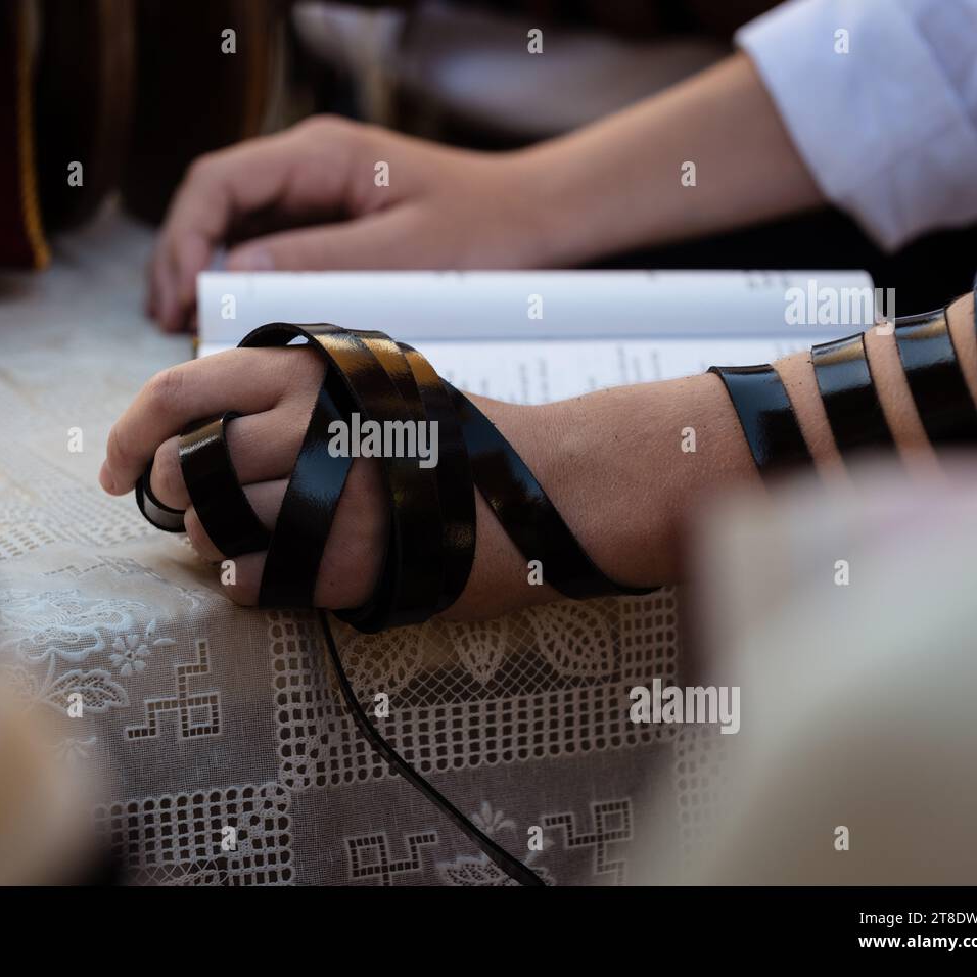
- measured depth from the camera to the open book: 61.8 centimeters
